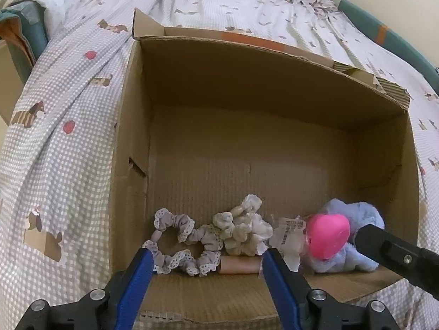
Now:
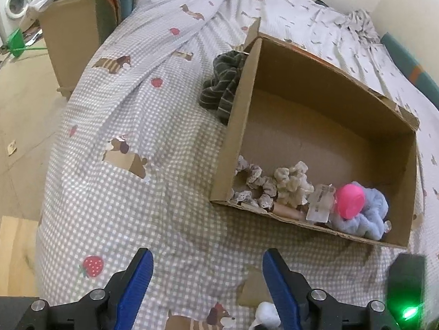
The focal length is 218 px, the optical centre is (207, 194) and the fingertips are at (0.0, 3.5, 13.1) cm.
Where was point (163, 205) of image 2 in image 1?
[83, 289]
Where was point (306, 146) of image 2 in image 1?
[258, 166]
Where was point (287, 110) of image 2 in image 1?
[222, 123]
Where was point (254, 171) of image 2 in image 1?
[183, 227]
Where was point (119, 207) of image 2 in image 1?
[46, 297]
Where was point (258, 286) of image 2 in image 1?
out of view
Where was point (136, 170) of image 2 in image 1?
[50, 253]
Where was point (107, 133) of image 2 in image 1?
[25, 206]
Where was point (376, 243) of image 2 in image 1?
[370, 281]
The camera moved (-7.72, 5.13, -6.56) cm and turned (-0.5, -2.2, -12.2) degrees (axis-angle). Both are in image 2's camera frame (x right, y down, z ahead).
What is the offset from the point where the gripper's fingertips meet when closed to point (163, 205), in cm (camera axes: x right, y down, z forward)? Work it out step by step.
Match in image 1: (83, 289)
Lens distortion: too large to triangulate
Depth ≈ 23.2 cm
Right of the camera = (x - centre x) × depth / focal length = (163 - 207) × 23.2 / 218 = -4.7 cm
Down from the camera = (y - centre y) × depth / focal length = (205 - 194) × 23.2 / 218 = 1.2 cm
From the fingertips = (right, down, depth) - fingertips = (-4.7, 1.2, 23.2) - (0.0, 3.5, 13.1) = (-4.7, -2.3, 10.1) cm
Would the fingertips close on that exact spot? no
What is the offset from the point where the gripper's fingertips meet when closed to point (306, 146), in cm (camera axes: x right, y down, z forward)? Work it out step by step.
Match in image 1: (258, 166)
Lens distortion: too large to triangulate
Depth ≈ 29.1 cm
Right of the camera ≈ 14.5 cm
Down from the camera ≈ -7.1 cm
From the fingertips = (right, down, depth) - fingertips = (14.5, -7.1, 29.1) - (0.0, 3.5, 13.1) = (14.5, -10.6, 16.0) cm
Would the fingertips close on that exact spot? no
